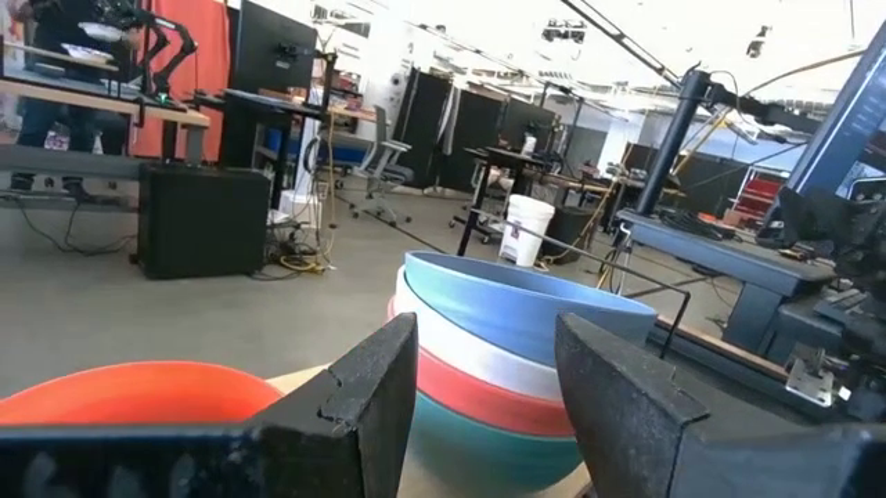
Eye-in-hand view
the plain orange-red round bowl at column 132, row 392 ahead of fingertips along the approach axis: 6.6 centimeters
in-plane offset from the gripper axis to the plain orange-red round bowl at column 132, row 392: 14.9 centimeters left, 6.9 centimeters down
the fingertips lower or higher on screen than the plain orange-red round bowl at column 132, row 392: higher
